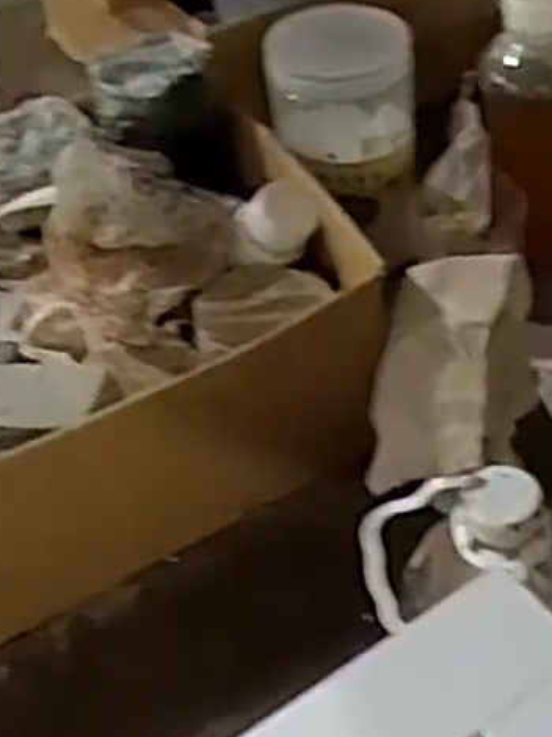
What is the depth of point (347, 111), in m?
0.635
